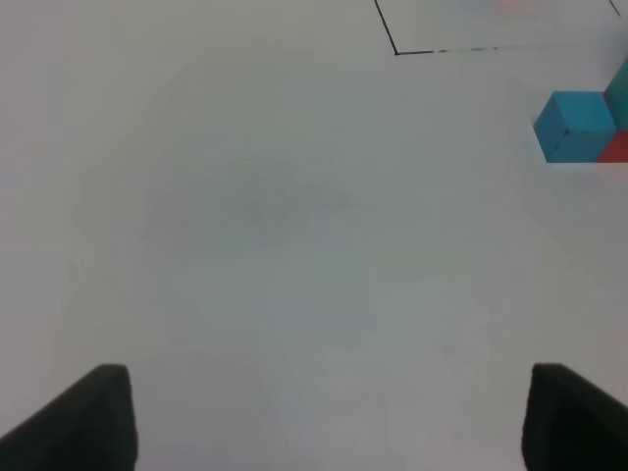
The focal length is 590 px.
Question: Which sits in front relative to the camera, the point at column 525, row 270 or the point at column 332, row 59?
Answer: The point at column 525, row 270 is closest.

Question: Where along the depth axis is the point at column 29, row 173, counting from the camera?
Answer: Maybe 390 mm.

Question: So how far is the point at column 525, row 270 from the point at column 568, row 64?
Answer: About 215 mm, straight-line.

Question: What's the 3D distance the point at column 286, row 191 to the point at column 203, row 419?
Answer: The distance is about 158 mm.

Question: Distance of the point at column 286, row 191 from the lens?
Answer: Looks like 397 mm.

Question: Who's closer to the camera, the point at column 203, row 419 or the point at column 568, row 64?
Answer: Looks like the point at column 203, row 419.

